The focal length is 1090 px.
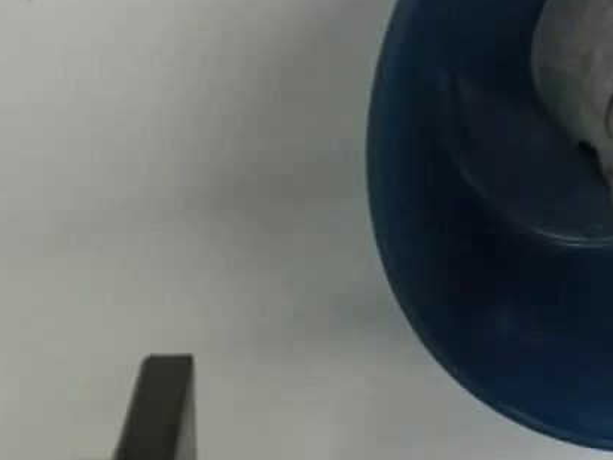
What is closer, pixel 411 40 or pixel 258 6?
pixel 411 40

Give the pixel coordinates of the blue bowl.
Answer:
(469,201)

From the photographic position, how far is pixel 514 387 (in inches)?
10.45

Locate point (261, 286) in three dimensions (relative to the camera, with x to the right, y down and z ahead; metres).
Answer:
(-0.013, 0.016, 0.310)

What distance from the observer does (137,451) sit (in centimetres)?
12.7

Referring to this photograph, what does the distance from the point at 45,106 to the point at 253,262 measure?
0.072 meters

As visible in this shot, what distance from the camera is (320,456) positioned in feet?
1.117

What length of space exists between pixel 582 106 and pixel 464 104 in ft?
0.156

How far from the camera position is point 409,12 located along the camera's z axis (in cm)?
21.7

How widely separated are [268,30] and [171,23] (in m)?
0.025

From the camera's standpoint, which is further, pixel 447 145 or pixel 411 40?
pixel 447 145

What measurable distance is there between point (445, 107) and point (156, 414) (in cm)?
17.3

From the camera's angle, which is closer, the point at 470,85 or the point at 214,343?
the point at 470,85

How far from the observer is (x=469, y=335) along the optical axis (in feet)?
0.869

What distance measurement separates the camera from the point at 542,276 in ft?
0.978

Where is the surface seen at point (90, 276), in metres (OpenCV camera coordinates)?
(-0.060, 0.013, 0.300)

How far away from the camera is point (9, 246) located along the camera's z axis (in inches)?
11.49

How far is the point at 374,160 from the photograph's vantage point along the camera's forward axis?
0.229m
